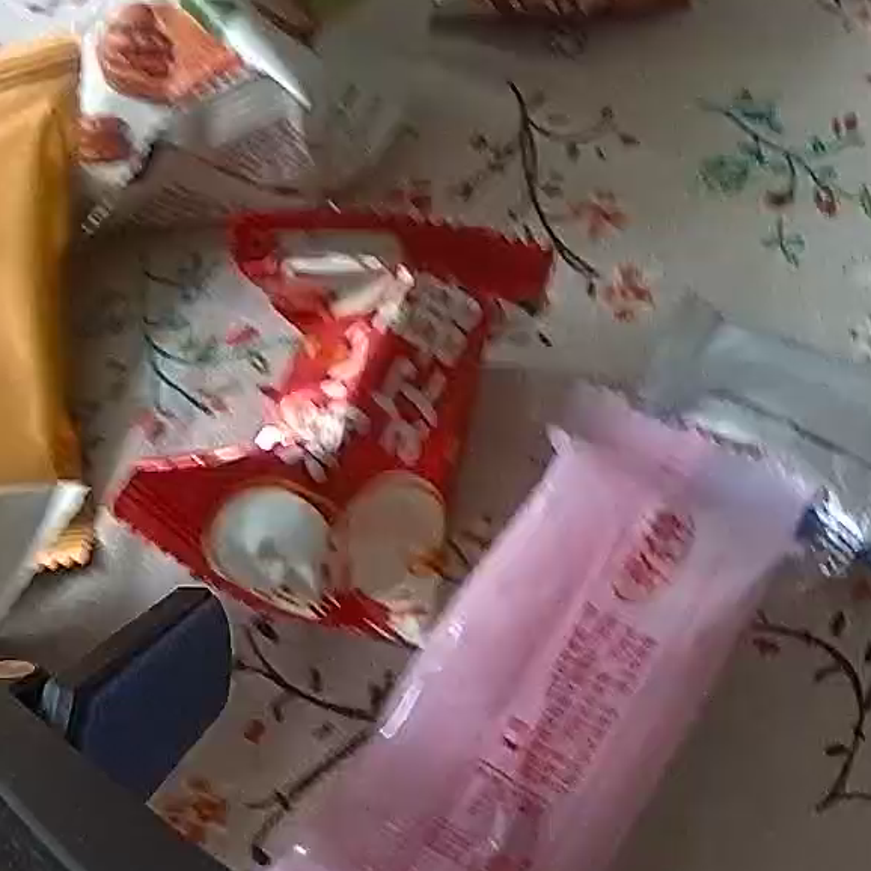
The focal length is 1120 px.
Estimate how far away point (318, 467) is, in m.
0.15
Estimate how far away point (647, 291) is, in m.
0.20
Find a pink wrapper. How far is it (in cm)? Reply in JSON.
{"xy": [565, 632], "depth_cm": 14.0}
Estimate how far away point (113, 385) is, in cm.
19.0
